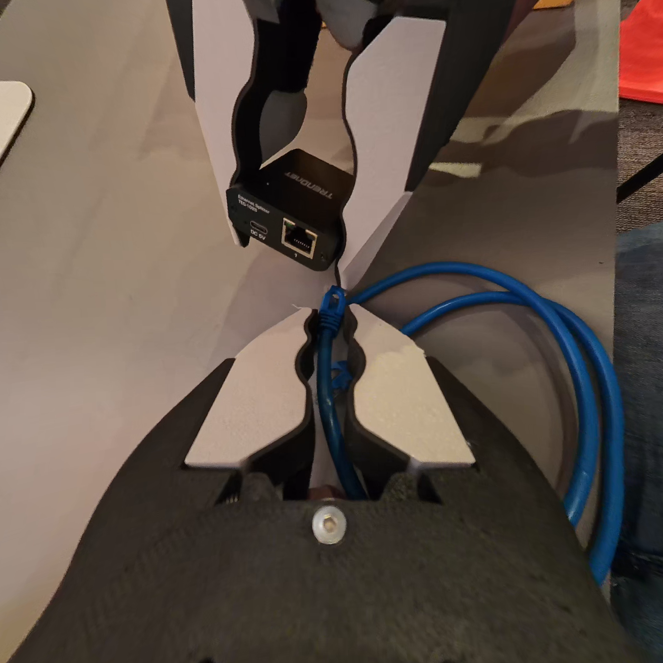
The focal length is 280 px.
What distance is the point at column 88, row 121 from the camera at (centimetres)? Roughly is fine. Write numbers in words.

Twenty-four centimetres

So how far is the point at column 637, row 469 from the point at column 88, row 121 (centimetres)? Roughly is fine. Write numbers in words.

Forty-seven centimetres

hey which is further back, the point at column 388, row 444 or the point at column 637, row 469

The point at column 637, row 469

